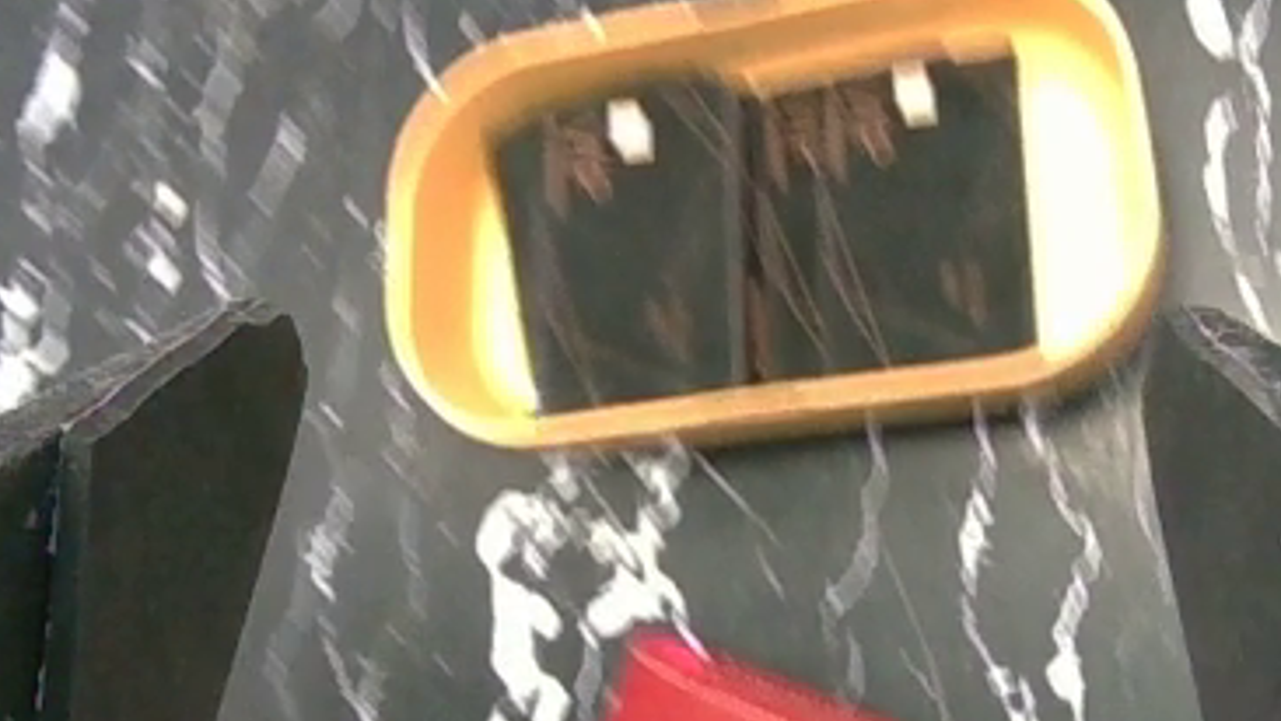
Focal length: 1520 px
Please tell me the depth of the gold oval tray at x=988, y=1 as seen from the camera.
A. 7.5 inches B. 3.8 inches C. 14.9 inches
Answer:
C. 14.9 inches
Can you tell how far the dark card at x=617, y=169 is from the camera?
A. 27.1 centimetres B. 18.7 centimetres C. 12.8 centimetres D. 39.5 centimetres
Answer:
D. 39.5 centimetres
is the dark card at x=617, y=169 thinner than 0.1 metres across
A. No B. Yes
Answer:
B. Yes
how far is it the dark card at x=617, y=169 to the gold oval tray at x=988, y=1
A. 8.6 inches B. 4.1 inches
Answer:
B. 4.1 inches
